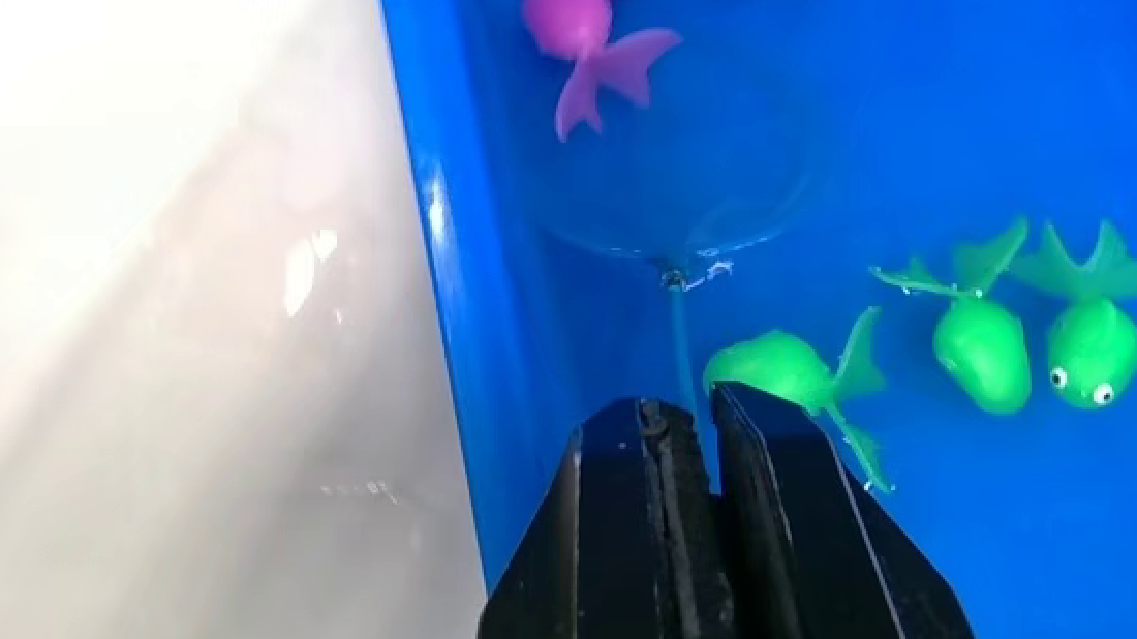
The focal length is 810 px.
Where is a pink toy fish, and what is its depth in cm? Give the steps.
Location: (567, 17)
Edges: (556, 111), (609, 4)
Span in pixels = √((609 - 556)² + (111 - 4)²) = 119 px
True span ≈ 2.8 cm
Depth = focal length × true span / span in pixels = 810 × 2.8 / 119 = 19.1 cm
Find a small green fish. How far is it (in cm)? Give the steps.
Location: (980, 352)
Edges: (953, 258), (1006, 413)
Span in pixels = √((1006 - 953)² + (413 - 258)²) = 164 px
True span ≈ 3.4 cm
Depth = focal length × true span / span in pixels = 810 × 3.4 / 164 = 16.8 cm
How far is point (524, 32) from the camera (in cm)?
18.9
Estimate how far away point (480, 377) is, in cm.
10.9
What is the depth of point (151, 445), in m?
0.188
